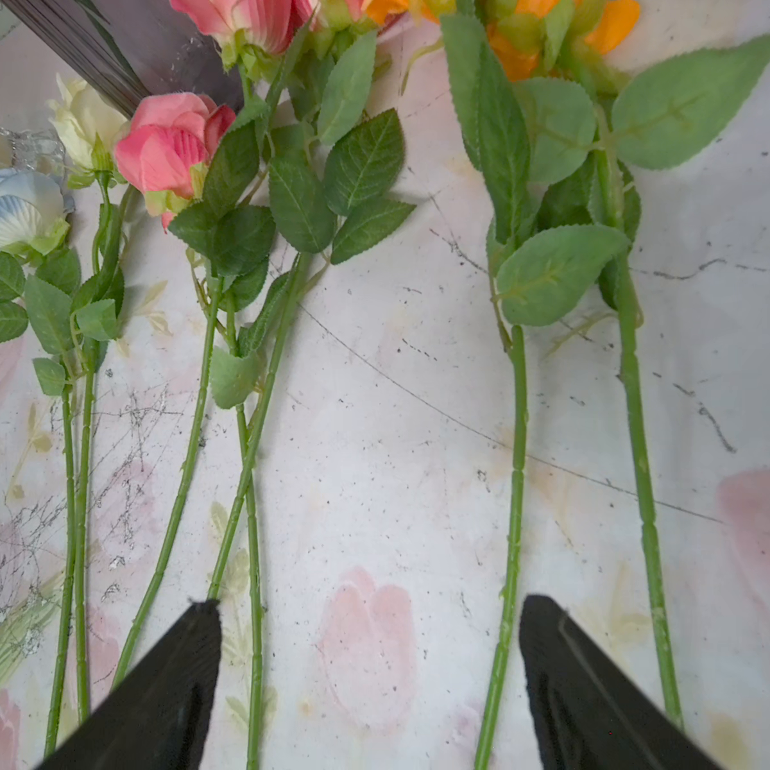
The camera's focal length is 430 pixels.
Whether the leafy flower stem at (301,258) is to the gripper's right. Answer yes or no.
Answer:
No
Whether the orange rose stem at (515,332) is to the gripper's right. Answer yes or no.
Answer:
Yes
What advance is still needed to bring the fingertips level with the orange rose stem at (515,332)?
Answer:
106 millimetres along the approach axis.
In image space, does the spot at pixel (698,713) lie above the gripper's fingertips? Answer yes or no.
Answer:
No.
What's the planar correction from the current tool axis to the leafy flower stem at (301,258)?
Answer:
Move 38 millimetres left and 35 millimetres up.
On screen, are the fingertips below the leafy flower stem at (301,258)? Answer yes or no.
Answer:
Yes.
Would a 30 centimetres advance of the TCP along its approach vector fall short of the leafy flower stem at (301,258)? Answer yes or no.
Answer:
No
